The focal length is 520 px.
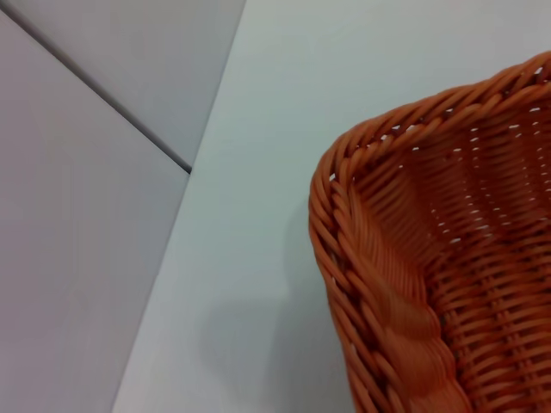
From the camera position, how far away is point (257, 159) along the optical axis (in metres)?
0.32

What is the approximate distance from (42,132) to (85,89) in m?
0.03

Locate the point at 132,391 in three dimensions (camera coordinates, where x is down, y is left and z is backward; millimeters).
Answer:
(100, 75, -288)

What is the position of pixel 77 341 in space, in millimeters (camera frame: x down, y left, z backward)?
(64, 93, -257)

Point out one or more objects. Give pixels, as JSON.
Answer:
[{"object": "basket", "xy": [413, 284]}]

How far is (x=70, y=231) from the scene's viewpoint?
24.4 centimetres

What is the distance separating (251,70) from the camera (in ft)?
1.12

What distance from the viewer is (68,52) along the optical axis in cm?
22.7

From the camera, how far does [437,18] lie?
0.31 m

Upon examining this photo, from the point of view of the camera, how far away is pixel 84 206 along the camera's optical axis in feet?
0.82

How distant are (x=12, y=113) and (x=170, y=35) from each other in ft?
0.36

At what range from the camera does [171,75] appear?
29.7 cm

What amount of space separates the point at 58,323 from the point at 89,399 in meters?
0.05

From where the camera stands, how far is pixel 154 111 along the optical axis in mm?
287

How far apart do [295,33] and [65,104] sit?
16.6 cm
